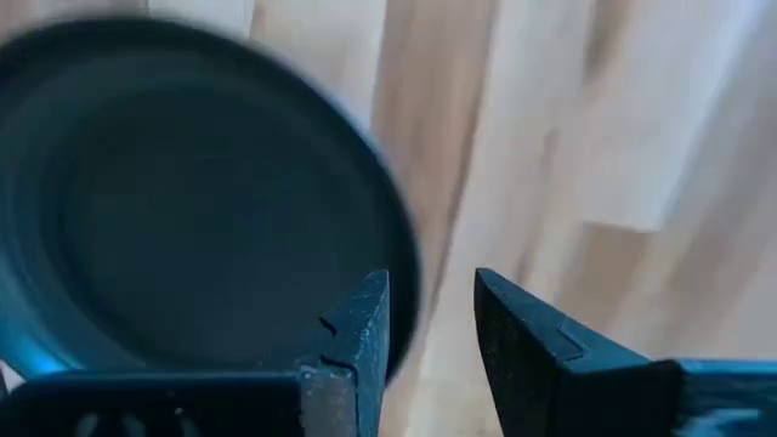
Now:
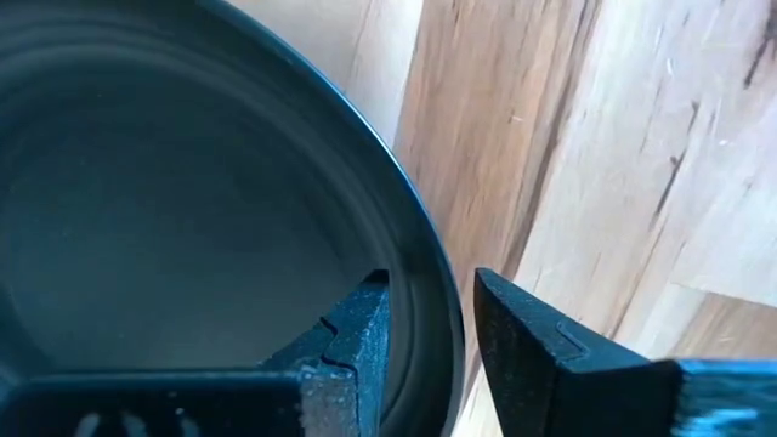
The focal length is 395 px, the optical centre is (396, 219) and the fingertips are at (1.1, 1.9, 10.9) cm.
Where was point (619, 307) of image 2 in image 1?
[524, 253]
